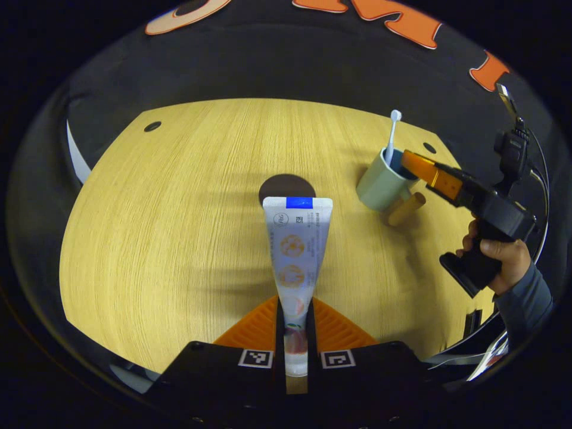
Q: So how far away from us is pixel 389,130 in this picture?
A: 512 mm or so.
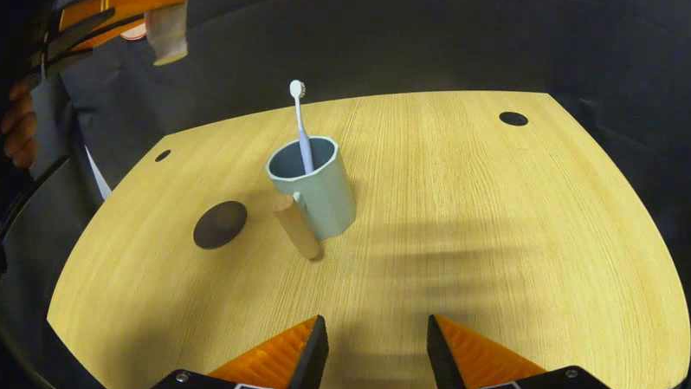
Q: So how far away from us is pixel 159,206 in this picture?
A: 433 mm or so.
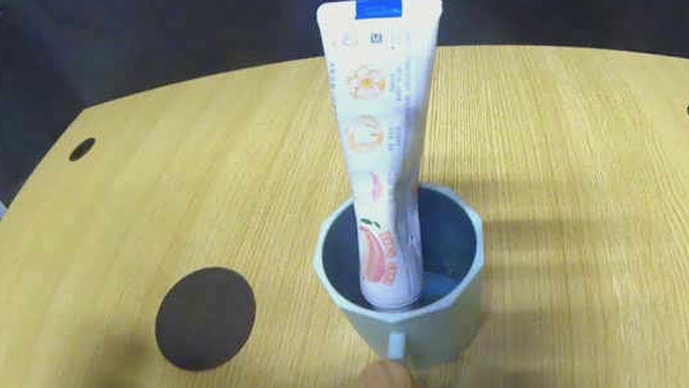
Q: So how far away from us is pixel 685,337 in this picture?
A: 173 mm or so.
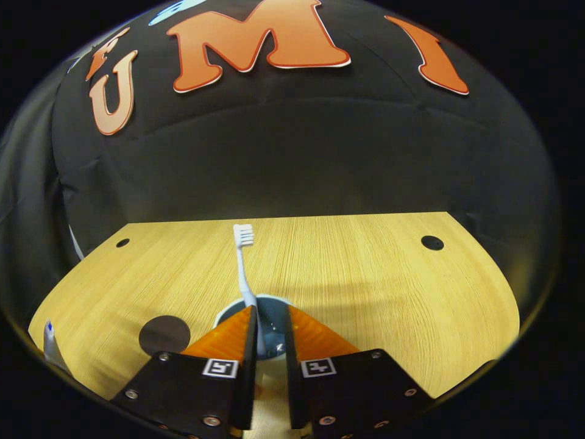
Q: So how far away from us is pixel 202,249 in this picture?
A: 442 mm or so.
